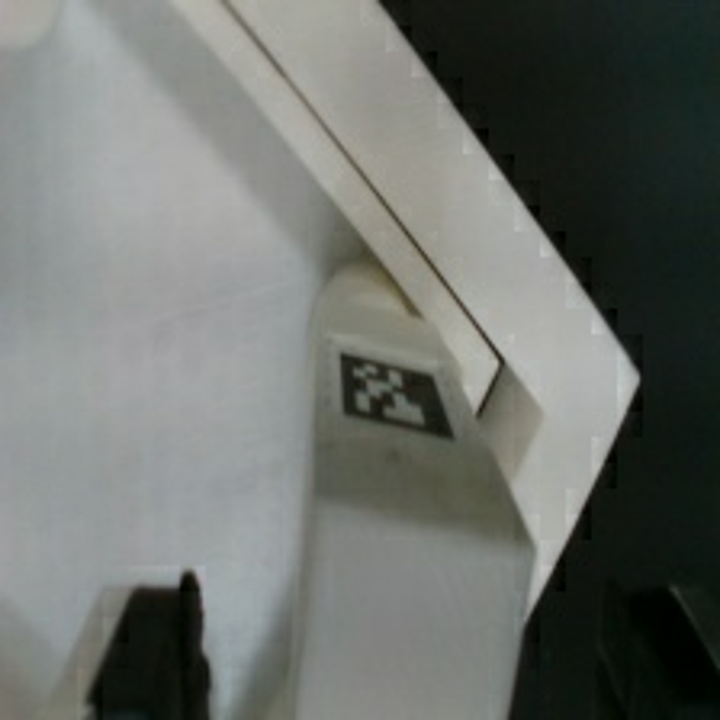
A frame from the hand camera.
The point at [419, 474] is how far from the camera? -> 76 mm
From where this photo was taken, how far away is the point at [380, 564]? -> 69 mm
Tell me how far into the scene the point at [255, 310] sits, measured from the camera. -> 155 mm
